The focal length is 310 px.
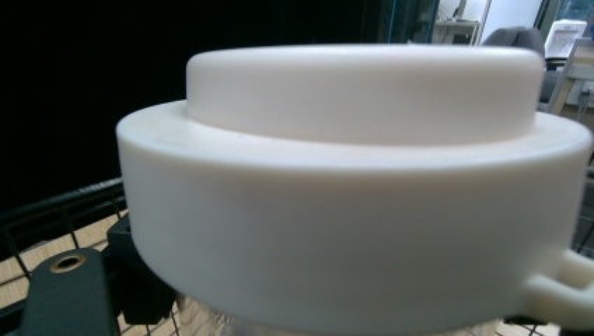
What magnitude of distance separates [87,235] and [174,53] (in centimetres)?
82.3

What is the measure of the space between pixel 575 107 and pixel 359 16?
79.9 cm

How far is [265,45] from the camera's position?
1.166 m

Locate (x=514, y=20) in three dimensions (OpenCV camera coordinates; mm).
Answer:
(2572, -1738, 3555)

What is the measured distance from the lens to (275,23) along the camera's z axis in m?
1.129

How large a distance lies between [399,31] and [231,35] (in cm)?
77.7

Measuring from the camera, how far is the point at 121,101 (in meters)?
0.909

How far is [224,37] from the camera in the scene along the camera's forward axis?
1110 mm

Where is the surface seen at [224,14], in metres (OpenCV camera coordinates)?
(-0.255, -0.548, 1.085)

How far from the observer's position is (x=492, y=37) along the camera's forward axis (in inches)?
100.90

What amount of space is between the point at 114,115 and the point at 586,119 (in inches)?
60.28

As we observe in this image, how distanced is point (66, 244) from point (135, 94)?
0.745 meters

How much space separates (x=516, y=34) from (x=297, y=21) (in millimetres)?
2524

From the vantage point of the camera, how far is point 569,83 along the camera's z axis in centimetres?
102.0

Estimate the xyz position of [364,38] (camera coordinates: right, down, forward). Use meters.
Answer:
(0.241, -0.455, 1.067)

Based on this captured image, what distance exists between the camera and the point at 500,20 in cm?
364.6

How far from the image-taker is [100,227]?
0.335 metres

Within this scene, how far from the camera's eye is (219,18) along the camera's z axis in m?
1.075
